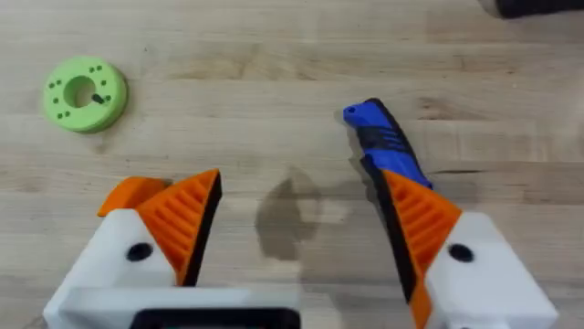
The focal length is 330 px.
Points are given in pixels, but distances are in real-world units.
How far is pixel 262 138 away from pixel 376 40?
0.177 metres

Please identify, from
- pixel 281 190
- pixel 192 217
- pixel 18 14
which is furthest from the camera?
pixel 18 14

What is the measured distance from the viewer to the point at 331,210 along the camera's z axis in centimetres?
36.8

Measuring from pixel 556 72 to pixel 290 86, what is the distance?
30.2cm

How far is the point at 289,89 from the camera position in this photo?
0.389m

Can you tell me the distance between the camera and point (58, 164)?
15.27 inches

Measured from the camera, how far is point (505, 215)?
36.0 cm

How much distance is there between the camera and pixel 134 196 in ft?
0.990

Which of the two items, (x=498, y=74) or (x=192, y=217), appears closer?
(x=192, y=217)

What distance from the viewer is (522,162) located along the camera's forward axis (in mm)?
367

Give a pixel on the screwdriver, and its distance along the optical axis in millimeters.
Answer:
[386, 145], 338 millimeters

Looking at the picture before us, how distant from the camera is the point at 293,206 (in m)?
0.370

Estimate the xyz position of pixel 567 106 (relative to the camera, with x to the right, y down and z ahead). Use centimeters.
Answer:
(30.4, -6.0, 37.3)

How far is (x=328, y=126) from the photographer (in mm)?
381

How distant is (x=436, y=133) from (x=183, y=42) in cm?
31.5

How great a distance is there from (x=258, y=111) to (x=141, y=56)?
160 millimetres

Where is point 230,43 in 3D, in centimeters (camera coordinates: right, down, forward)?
(-7.8, -14.0, 40.0)

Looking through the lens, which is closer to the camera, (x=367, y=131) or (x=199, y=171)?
(x=367, y=131)
